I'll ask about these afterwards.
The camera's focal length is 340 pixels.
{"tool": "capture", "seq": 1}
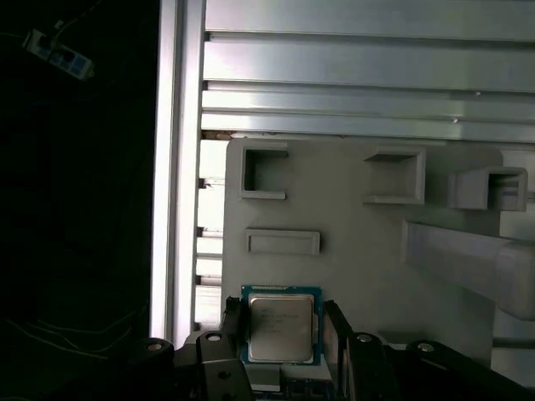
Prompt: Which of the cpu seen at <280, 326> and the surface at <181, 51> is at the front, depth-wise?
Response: The cpu seen at <280, 326>.

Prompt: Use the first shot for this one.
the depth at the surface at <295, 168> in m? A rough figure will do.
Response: 0.27 meters.

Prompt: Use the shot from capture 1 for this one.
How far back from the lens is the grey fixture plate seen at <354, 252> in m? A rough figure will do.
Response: 0.27 meters.

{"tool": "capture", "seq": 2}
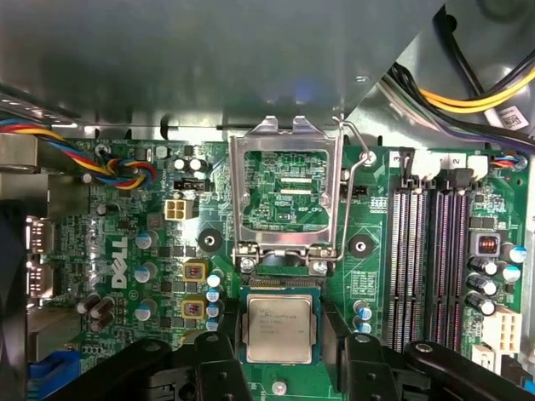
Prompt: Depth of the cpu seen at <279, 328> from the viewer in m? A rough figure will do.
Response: 0.16 meters.

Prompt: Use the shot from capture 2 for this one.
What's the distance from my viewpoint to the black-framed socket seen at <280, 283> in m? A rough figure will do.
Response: 0.16 meters.

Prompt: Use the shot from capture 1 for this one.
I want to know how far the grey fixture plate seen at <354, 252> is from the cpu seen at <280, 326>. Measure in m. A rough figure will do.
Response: 0.13 meters.

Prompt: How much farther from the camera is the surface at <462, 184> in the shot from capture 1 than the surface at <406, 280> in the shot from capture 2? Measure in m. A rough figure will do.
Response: 0.09 meters.

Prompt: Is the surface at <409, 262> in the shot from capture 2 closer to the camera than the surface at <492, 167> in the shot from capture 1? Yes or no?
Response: Yes.

